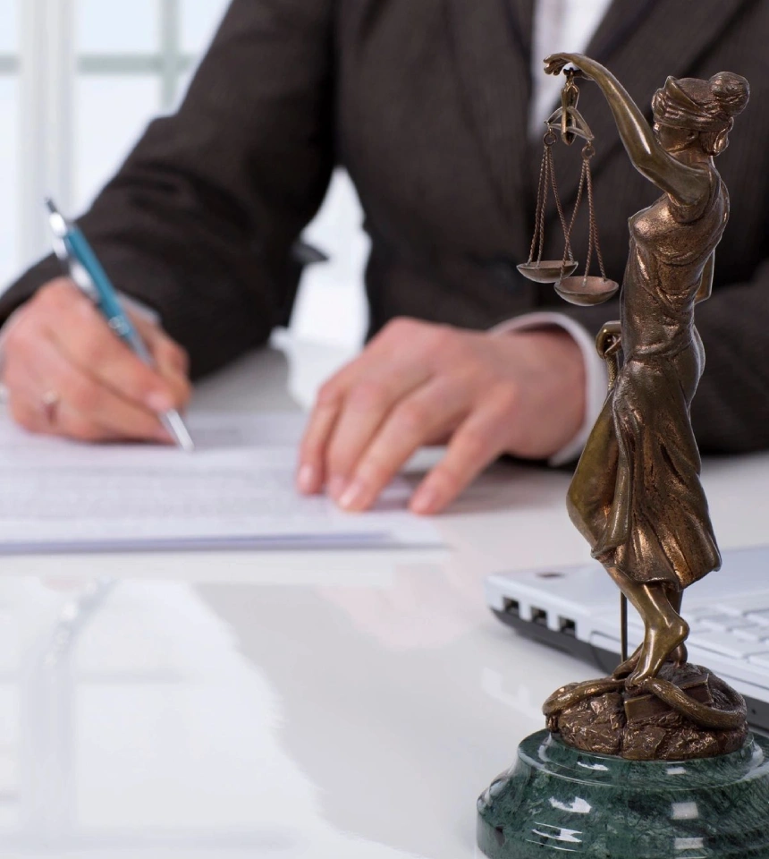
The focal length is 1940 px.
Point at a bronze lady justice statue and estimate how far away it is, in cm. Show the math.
Pixel: (657, 367)
Opposite edges: (639, 689), (675, 80)
Apparent size = √((675 - 639)² + (689 - 80)²) = 610 px
Actual size ≈ 21.7 cm
Distance from the camera = focal length · actual size / apparent size = 1940 · 21.7 / 610 = 69.0 cm
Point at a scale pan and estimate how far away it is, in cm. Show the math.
Pixel: (587, 290)
Opposite edges: (555, 290), (619, 287)
Apparent size = √((619 - 555)² + (290 - 287)²) = 64 px
Actual size ≈ 2.2 cm
Distance from the camera = focal length · actual size / apparent size = 1940 · 2.2 / 64 = 66.7 cm
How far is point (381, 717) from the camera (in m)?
0.85
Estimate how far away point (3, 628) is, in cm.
98.6
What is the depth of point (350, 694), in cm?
88.5
